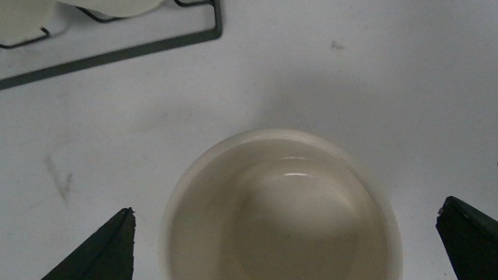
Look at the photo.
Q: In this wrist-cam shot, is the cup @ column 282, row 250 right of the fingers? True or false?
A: true
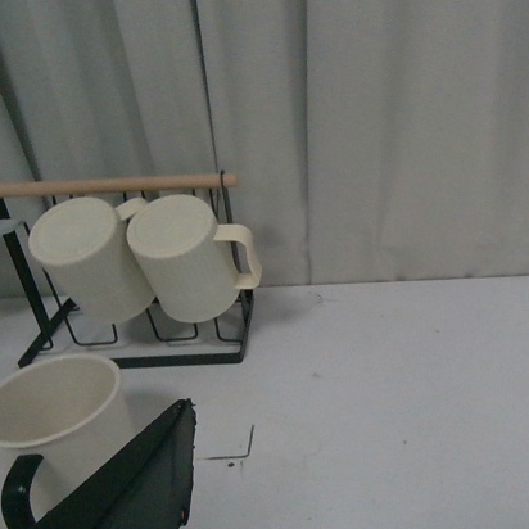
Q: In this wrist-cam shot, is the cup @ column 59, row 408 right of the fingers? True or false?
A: false
